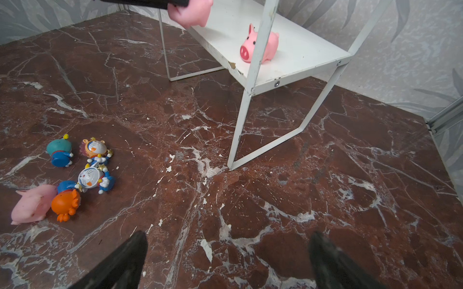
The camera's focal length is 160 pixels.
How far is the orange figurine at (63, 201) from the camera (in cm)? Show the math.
Actual size ≈ 3.2 cm
Edges: (57, 195), (75, 213)
Apparent size = √((75 - 57)² + (213 - 195)²) = 25 px
Distance from the camera = focal length × actual size / apparent size = 160 × 3.2 / 25 = 20.5 cm
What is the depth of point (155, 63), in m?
0.470
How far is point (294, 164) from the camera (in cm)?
32.0
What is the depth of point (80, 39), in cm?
49.9
